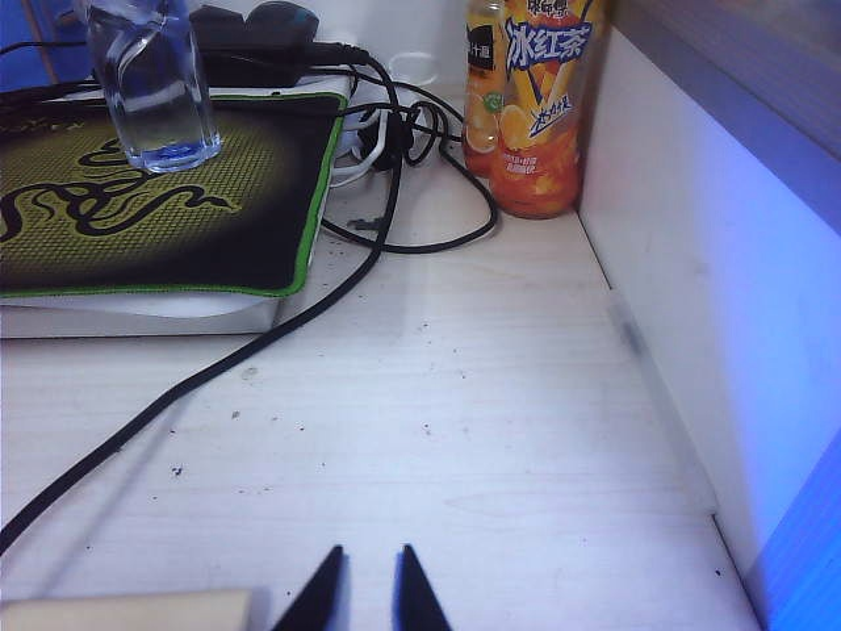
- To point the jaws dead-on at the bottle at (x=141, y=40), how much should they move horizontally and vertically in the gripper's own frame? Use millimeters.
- left by 147 mm, up by 40 mm
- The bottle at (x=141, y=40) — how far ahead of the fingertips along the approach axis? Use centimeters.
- 27.8 cm
